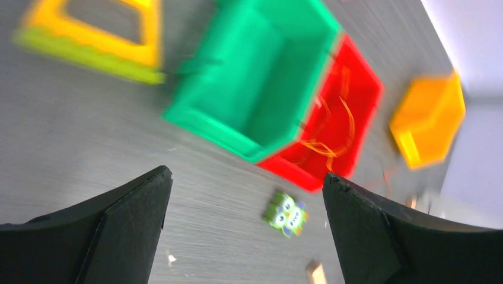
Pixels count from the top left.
From the fingertips, the distance to the green bin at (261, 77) comes to two hundred six millimetres.
